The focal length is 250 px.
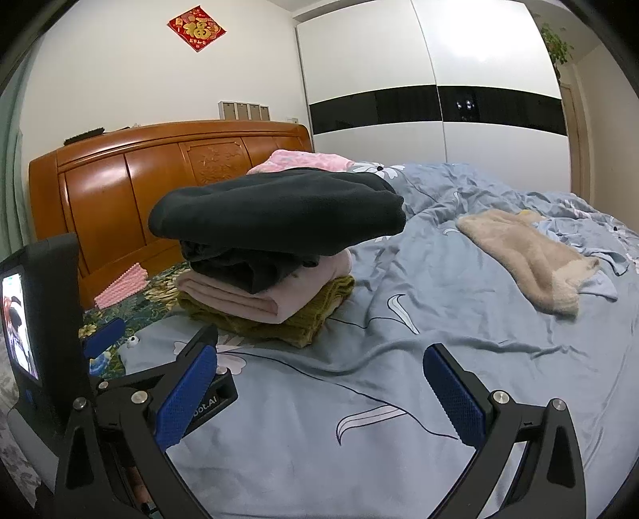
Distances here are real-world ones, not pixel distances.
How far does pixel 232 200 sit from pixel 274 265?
0.323ft

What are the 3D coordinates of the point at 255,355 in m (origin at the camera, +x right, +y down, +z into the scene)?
(-0.086, 0.111, 0.315)

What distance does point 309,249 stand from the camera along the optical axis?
10.10 inches

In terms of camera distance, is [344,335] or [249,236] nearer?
[249,236]

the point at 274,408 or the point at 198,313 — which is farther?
the point at 198,313

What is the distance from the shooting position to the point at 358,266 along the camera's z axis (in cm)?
55.1

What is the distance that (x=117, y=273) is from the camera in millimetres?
671

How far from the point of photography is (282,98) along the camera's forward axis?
1545 millimetres

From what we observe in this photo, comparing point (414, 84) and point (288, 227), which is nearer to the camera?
point (288, 227)

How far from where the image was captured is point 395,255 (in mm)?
484

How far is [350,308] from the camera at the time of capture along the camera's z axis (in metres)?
0.43

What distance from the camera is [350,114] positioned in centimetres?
166.4

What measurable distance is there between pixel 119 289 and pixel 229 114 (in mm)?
1160

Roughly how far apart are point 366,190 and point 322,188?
0.05 metres

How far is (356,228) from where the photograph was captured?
0.22 m

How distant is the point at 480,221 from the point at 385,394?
1.947 ft

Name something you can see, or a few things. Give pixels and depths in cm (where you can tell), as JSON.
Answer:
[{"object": "pink pillow", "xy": [308, 162]}, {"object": "white wardrobe", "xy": [439, 100], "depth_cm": 126.9}, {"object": "blue flowered duvet", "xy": [399, 359], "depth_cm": 27.2}, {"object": "beige fluffy garment", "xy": [527, 252], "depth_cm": 39.3}, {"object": "olive knit", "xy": [304, 315], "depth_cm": 33.8}, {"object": "black fleece", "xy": [276, 212], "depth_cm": 24.7}]

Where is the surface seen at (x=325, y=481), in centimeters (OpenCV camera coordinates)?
(0.7, 18.5, 16.0)
